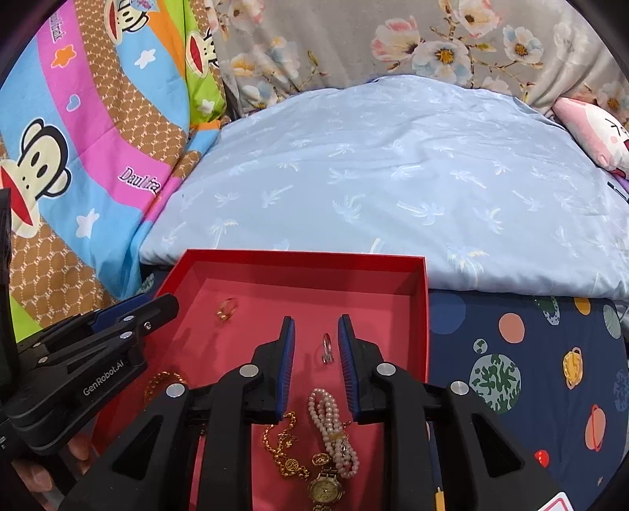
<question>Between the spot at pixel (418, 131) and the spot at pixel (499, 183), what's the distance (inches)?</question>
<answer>approx. 8.2 in</answer>
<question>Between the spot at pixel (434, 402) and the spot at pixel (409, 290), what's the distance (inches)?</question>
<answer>approx. 5.7 in</answer>
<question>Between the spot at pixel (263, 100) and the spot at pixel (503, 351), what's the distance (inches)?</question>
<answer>approx. 42.0 in</answer>
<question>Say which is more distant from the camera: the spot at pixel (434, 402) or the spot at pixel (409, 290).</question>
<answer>the spot at pixel (409, 290)</answer>
